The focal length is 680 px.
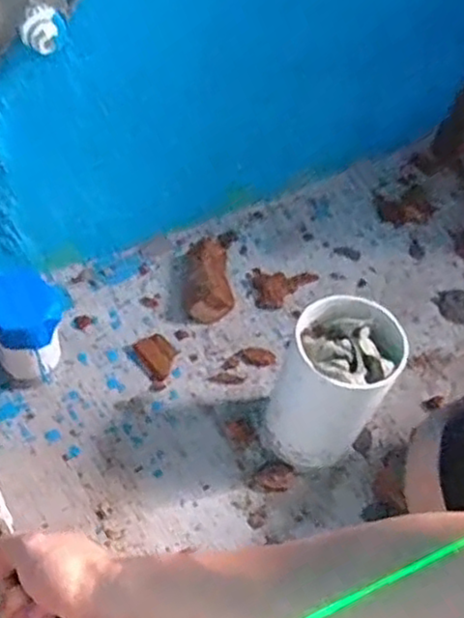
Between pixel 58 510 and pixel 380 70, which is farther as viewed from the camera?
pixel 380 70

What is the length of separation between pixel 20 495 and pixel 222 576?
473 mm

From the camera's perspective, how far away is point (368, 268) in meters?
1.002

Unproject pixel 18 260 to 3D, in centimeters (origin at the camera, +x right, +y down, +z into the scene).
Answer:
(-26.8, -5.6, 85.8)

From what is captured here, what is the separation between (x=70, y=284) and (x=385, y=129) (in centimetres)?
51.0

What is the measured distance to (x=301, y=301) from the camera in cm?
96.0

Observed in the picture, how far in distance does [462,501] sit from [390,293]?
0.603 metres

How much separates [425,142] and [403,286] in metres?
0.235

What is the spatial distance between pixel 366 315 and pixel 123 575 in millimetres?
425

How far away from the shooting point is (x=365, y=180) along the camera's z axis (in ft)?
3.522

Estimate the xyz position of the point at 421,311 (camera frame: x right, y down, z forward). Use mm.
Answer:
(255, 13, 980)

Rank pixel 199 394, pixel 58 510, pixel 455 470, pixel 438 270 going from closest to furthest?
pixel 455 470, pixel 58 510, pixel 199 394, pixel 438 270

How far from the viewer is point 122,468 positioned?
0.779 metres

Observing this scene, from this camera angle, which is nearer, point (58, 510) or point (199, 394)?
point (58, 510)

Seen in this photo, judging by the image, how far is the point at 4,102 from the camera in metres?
0.704

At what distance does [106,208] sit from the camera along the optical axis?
920 millimetres

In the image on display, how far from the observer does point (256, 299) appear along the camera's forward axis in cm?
93.2

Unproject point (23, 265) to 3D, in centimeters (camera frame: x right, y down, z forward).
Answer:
(-26.6, -5.1, 86.8)

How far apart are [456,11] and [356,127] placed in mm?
176

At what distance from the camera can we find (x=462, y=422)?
42.4 cm

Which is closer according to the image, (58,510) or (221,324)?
(58,510)

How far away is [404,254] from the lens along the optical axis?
3.345ft

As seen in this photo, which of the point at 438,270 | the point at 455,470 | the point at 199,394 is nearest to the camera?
the point at 455,470
